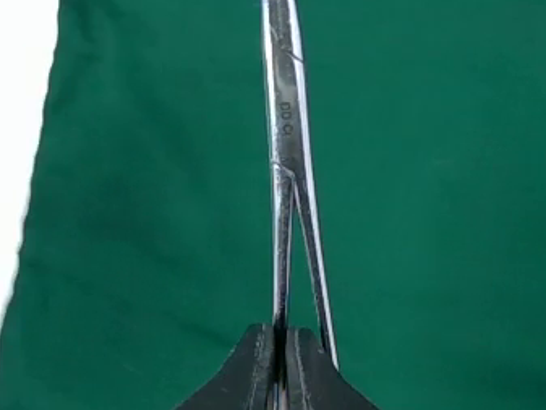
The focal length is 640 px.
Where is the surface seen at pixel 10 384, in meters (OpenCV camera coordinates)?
(-0.160, 0.110, 0.382)

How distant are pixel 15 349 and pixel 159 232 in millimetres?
134

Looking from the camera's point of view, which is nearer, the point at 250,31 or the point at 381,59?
the point at 381,59

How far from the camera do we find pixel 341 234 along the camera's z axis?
0.27 metres

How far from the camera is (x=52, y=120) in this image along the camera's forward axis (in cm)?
39.7

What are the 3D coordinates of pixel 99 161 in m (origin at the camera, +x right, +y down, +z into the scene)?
(-0.098, -0.024, 0.367)

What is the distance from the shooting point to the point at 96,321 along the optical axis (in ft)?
1.15

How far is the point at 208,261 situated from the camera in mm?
311

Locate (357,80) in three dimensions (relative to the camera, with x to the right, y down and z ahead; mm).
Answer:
(36, -54, 280)

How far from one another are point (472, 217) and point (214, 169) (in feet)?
0.43

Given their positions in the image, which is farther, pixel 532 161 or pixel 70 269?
pixel 70 269

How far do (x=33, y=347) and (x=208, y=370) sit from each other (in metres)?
0.14

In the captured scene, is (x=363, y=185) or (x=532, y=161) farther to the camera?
(x=363, y=185)

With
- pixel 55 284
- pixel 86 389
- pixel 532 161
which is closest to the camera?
pixel 532 161

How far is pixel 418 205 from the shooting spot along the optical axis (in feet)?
0.84

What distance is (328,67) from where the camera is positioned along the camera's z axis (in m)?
0.29

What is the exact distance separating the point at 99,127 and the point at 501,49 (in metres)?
0.23

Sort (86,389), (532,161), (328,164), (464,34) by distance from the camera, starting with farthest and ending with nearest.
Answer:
(86,389)
(328,164)
(464,34)
(532,161)

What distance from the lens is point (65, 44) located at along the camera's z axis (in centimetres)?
39.8

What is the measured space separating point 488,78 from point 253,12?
125 mm

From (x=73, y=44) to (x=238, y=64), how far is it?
5.15 inches

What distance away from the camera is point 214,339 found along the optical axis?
0.30 m

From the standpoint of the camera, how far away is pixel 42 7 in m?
0.42
